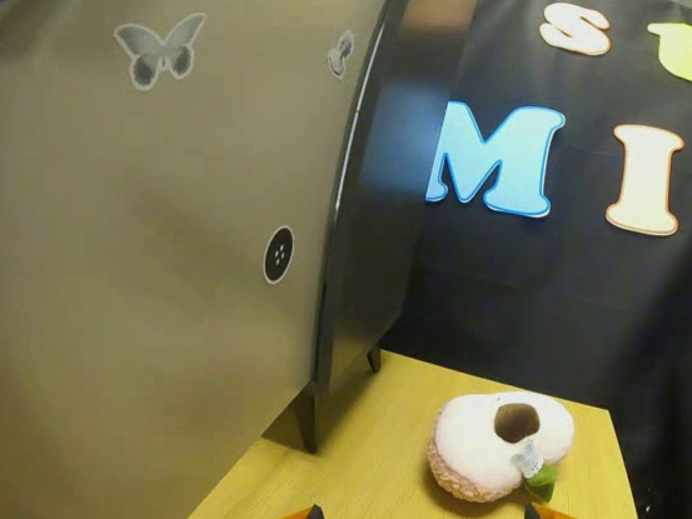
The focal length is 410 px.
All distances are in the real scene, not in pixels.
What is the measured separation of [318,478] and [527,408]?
0.861ft

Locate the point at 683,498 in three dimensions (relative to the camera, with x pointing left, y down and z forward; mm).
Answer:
(-653, 507, 430)

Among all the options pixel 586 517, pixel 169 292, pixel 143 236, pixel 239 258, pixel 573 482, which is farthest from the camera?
pixel 573 482

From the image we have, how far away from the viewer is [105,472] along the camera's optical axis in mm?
148

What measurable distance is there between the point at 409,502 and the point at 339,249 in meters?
0.313

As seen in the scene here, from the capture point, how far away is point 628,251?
25.66 inches

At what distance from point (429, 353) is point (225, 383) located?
61.7 cm

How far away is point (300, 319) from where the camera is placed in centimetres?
35.7

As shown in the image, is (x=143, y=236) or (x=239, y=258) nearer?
(x=143, y=236)

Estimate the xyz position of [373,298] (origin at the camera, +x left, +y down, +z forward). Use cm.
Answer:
(-3.4, 5.5, 49.9)

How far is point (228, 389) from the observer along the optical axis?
0.859 feet

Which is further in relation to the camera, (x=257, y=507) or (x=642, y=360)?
(x=642, y=360)

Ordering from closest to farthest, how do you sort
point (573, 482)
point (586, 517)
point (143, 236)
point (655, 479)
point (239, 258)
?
point (143, 236)
point (239, 258)
point (586, 517)
point (573, 482)
point (655, 479)

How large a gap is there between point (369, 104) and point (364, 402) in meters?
0.464

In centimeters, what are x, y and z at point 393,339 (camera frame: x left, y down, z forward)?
(-10.0, 19.3, 83.0)

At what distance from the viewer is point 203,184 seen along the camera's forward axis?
197 mm

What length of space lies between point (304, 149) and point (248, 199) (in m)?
0.071

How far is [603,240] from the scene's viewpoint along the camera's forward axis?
67.4cm

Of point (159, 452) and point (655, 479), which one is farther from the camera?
point (655, 479)

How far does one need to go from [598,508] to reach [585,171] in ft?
2.278

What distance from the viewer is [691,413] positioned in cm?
50.6

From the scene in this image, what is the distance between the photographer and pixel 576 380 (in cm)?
68.0

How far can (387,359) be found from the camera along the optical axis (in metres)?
0.720
